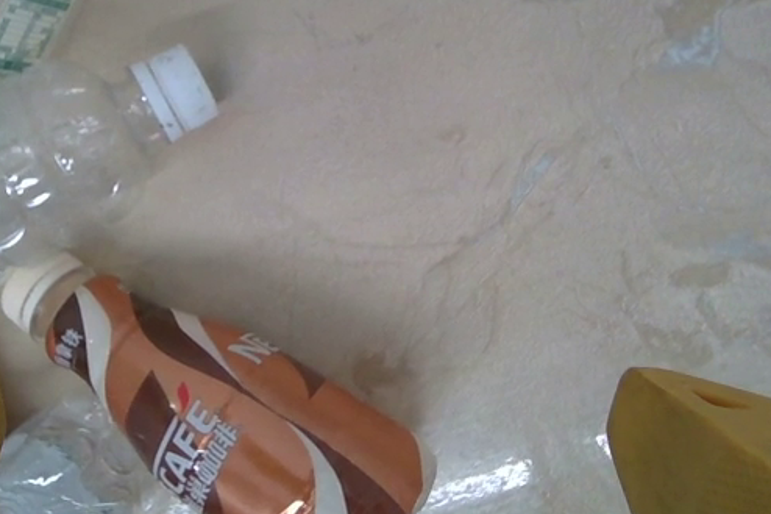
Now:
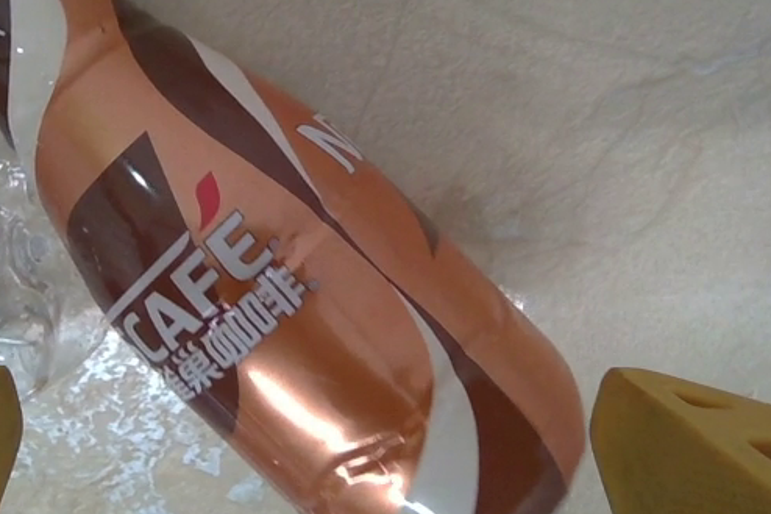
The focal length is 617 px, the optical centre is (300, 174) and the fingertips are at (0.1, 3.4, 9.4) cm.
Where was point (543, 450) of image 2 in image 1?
[387, 496]
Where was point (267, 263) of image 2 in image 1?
[216, 422]
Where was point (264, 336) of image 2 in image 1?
[222, 461]
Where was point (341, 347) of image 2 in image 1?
[261, 461]
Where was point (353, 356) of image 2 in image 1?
[268, 465]
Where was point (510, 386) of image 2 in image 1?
[358, 459]
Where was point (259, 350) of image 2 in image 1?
[222, 470]
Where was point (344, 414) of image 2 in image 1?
[269, 500]
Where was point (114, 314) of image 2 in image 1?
[155, 471]
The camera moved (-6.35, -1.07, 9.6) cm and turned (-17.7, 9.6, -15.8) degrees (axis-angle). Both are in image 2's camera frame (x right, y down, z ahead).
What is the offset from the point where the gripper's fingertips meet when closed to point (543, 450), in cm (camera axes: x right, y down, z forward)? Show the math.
In image 1: (387, 496)
Lens distortion: small
With the camera's turn undone = (387, 496) rotated by (17.7, -9.6, 15.8) degrees = (223, 280)
Disparity in x = 223 - 543 = -320 px
Pixels from centre = 223 - 300 = -77 px
Depth = (focal length × move right - pixels from centre × move ahead) / disparity = (617 × (-6.35) - (-77) × 9.6) / (-320) = (-3917.95 - (-739.2)) / (-320) = -3178.75 / (-320) = 9.9 cm
Right of the camera = (x - centre x) × depth / focal length = (543 - 300) × 9.9 / 617 = 3.9 cm
Down from the camera = (y - centre y) × depth / focal length = (450 - 174) × 9.9 / 617 = 4.4 cm
From the fingertips = (right, down, depth) - fingertips = (3.9, 4.4, 9.9) - (0.1, 3.4, 9.4) = (3.8, 1.0, 0.5) cm
Is that point where the fingertips would close? maybe
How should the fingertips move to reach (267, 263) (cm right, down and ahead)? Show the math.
In image 1: (216, 422)
Lens distortion: small
With the camera's turn undone = (216, 422) rotated by (17.7, -9.6, 15.8) degrees = (79, 182)
Disparity in x = 79 - 267 = -188 px
Pixels from centre = 79 - 300 = -221 px
Depth = (focal length × move right - pixels from centre × move ahead) / disparity = (617 × (-6.35) - (-221) × 9.6) / (-188) = (-3917.95 - (-2121.6)) / (-188) = -1796.35 / (-188) = 9.6 cm
Right of the camera = (x - centre x) × depth / focal length = (267 - 300) × 9.6 / 617 = -0.5 cm
Down from the camera = (y - centre y) × depth / focal length = (263 - 174) × 9.6 / 617 = 1.4 cm
From the fingertips = (right, down, depth) - fingertips = (-0.5, 1.4, 9.6) - (0.1, 3.4, 9.4) = (-0.6, -2.0, 0.2) cm
Is that point where the fingertips would close? maybe
